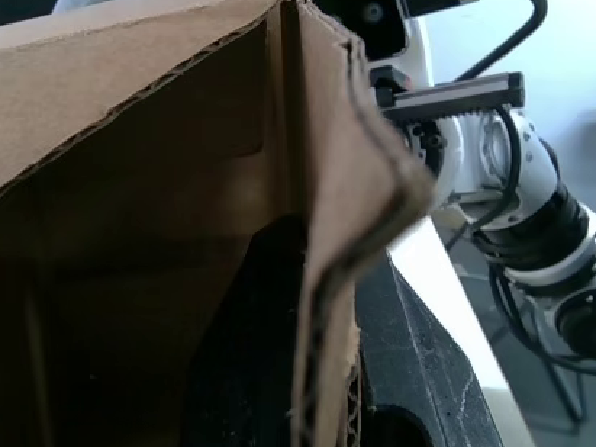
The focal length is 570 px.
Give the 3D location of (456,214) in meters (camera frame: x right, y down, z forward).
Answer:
(0.093, -0.006, 0.345)

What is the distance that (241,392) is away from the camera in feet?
0.205

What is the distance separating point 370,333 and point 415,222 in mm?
23

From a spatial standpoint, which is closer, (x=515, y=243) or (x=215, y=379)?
(x=215, y=379)

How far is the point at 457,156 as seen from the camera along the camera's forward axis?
29.6cm

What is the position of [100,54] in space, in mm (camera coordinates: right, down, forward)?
(-21, -18, 58)

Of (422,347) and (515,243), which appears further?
(515,243)

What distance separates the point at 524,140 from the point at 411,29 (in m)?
0.123

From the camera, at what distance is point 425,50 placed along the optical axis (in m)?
0.232

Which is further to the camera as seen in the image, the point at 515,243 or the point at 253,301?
the point at 515,243

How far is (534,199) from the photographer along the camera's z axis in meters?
0.337

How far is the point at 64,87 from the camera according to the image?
0.056 m

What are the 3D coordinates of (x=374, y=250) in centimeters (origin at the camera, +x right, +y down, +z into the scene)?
(0.7, 0.2, 5.4)

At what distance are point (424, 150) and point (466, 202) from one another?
7.0cm

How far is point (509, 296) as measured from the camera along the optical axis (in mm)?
411

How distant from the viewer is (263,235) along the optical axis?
0.077 meters

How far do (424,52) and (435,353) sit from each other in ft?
0.612

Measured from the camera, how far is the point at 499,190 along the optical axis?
0.325 meters

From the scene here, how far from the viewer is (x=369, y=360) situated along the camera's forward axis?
6.6cm

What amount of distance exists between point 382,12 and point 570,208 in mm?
197
